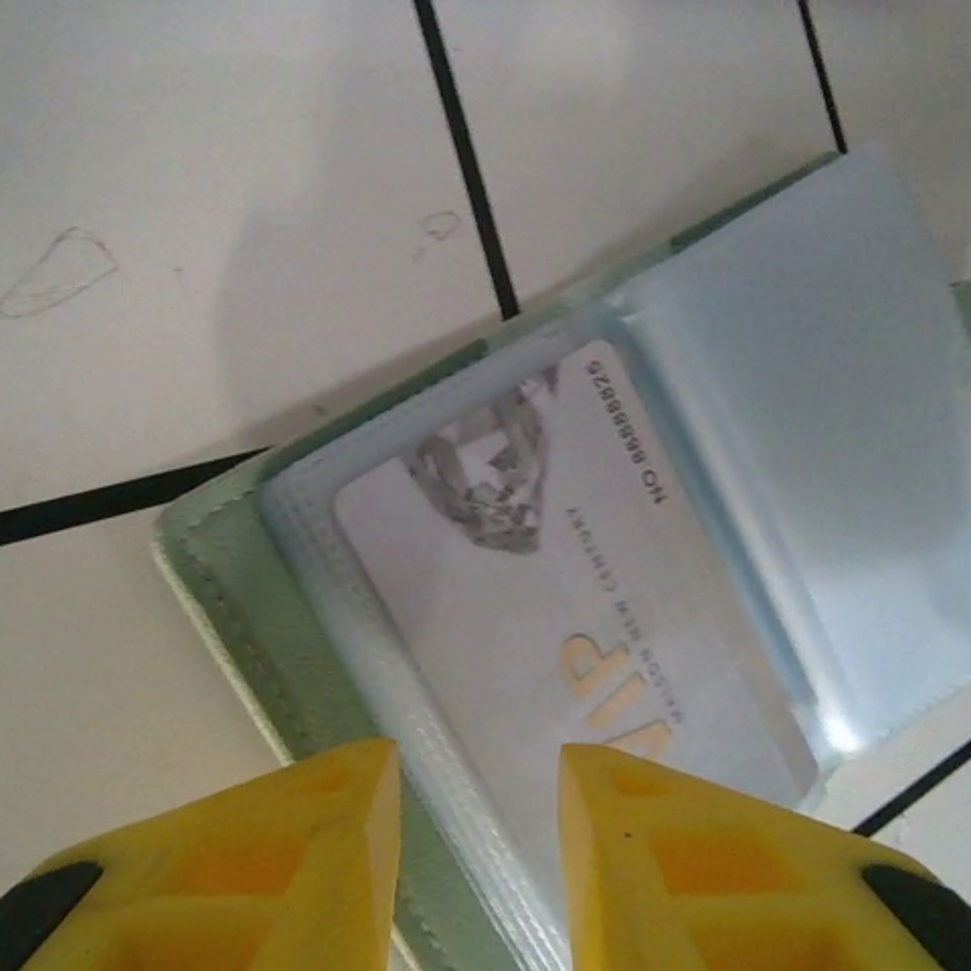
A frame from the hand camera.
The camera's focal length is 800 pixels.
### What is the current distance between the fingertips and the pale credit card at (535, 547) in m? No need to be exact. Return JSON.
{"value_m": 0.04}

